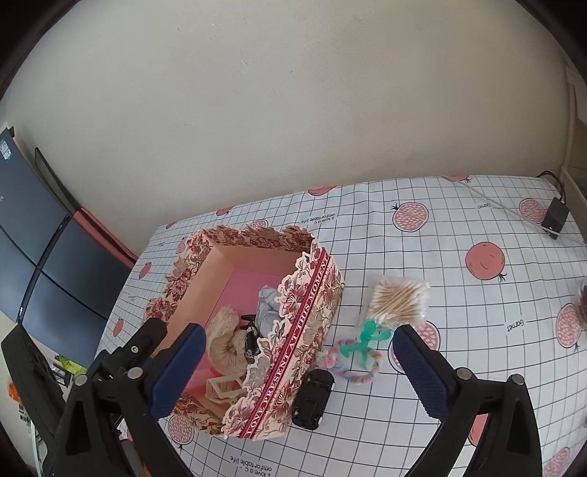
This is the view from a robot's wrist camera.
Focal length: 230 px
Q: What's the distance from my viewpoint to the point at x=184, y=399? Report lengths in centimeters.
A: 19.8 centimeters
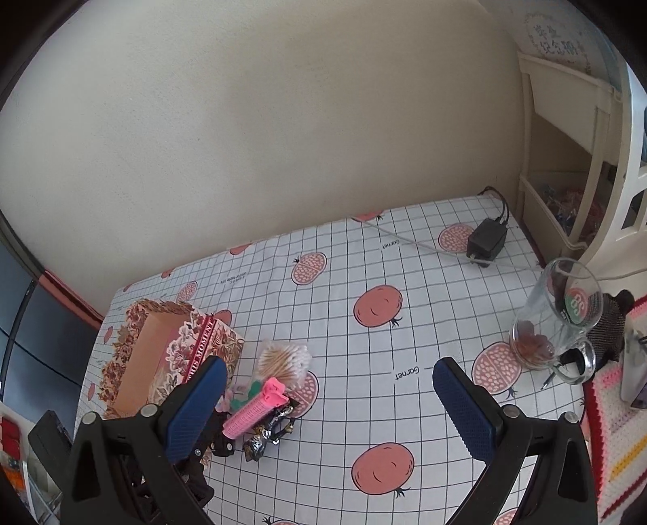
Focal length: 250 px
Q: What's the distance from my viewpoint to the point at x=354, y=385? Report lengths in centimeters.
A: 29.1 centimeters
